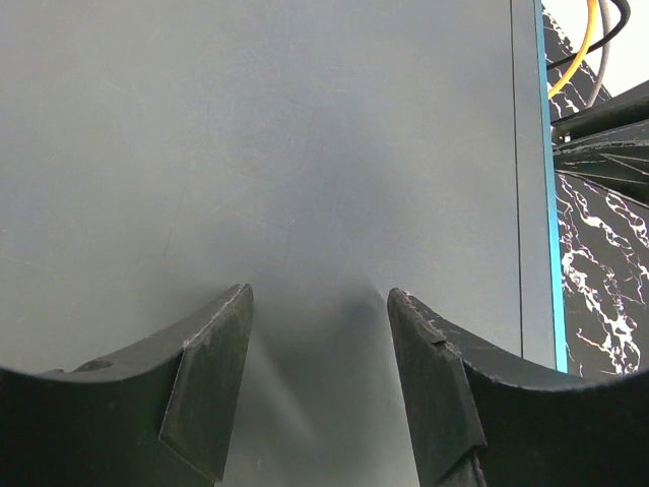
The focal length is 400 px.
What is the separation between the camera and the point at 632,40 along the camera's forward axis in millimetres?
646

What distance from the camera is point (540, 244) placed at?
0.600 feet

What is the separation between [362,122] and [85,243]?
131 millimetres

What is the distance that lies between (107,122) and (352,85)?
0.115 m

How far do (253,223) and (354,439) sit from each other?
3.61 inches

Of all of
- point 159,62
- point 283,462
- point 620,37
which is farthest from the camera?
point 620,37

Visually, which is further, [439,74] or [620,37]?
[620,37]

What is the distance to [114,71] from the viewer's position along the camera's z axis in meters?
0.178

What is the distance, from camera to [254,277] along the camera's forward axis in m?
0.158

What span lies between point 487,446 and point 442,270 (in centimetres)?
11.1

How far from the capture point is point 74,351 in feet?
0.446

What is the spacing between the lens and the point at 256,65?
194mm

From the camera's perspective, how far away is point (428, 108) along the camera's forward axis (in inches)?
7.89

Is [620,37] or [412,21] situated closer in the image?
[412,21]

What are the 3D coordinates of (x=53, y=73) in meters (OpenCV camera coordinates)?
(-0.118, -0.074, 0.172)

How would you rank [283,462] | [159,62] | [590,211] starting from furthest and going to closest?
[590,211], [159,62], [283,462]

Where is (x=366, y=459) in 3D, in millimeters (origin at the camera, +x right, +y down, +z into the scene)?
(15, 76, 138)

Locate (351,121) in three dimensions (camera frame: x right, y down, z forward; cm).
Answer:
(1.3, -5.9, 19.1)

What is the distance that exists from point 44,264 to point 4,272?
0.013 meters

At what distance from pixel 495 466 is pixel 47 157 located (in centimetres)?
18.4

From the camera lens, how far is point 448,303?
0.543 ft

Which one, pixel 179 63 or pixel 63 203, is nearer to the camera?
pixel 63 203

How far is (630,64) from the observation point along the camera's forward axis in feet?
2.173
